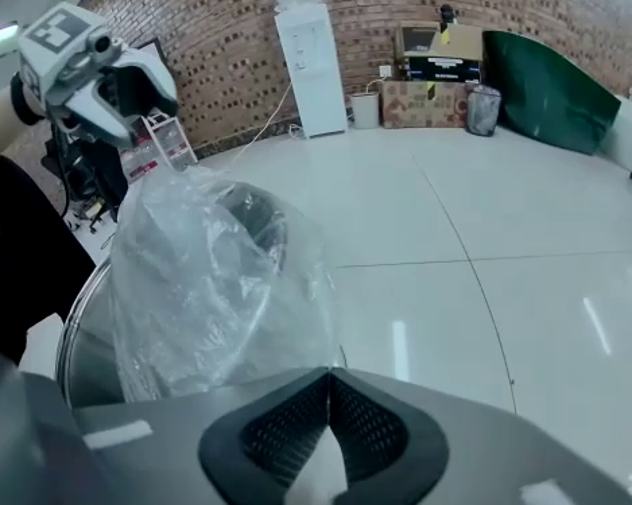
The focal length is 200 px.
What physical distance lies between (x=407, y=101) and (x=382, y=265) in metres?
1.241

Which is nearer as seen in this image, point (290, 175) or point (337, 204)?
point (337, 204)

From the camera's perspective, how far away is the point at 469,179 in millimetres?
627

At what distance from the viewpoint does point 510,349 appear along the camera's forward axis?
0.247 meters

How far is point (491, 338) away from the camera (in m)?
0.273

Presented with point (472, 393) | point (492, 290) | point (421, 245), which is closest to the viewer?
point (472, 393)

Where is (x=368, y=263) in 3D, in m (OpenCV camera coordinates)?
(0.124, 0.025, 0.469)

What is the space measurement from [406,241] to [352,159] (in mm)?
603

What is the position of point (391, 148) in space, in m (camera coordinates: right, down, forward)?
(0.375, -0.535, 0.944)

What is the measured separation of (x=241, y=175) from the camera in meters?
1.126

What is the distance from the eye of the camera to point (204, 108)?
155.8cm

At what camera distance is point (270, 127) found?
1.647 m

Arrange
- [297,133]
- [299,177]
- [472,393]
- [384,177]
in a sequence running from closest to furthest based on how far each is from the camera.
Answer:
[472,393], [384,177], [299,177], [297,133]

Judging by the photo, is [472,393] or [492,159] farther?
[492,159]

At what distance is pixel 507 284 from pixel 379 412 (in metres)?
0.472

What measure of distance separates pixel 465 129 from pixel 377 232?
1.218 m

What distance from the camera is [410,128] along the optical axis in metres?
1.159

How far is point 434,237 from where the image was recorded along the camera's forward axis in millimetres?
475

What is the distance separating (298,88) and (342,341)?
1.429 meters

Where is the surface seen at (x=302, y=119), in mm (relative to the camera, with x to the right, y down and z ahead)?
(-99, -896, 1250)

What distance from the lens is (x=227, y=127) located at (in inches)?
66.16

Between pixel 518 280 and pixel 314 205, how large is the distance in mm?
625

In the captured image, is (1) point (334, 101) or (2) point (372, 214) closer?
(2) point (372, 214)
